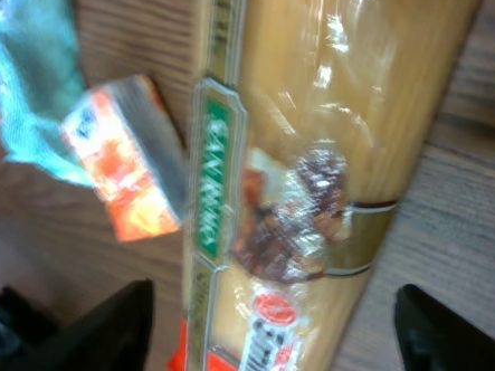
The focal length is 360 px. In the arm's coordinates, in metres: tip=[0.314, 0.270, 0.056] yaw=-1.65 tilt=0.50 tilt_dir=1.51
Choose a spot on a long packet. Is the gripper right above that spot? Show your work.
Long packet: pixel (334, 40)
Where the gripper would land: (319, 239)
Gap right in the image ≈ 0.001 m
Gap up in the image ≈ 0.062 m
Image right, in the arm's axes = (cos(yaw), sin(yaw)) = (cos(-1.65), sin(-1.65)) = (-0.079, -0.997)
Image up, in the arm's axes = (-sin(yaw), cos(yaw)) = (0.997, -0.079)
Move = gap right * image right + gap up * image up = 0.001 * (-0.079, -0.997) + 0.062 * (0.997, -0.079) = (0.062, -0.006) m
Target = tip + move = (0.314, 0.270) + (0.062, -0.006) = (0.376, 0.264) m
Distance to move = sqrt(0.062^2 + (-0.006)^2) = 0.062 m
Lined up (within 0.02 m)? 0.062 >= 0.02, so no
